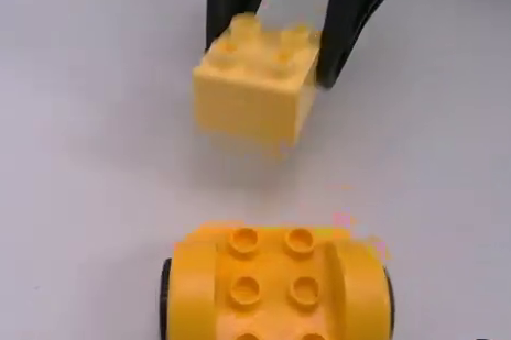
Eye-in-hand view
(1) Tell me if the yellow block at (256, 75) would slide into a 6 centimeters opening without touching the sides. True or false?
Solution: true
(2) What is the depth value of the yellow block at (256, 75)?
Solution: Its depth is about 12.5 centimeters.
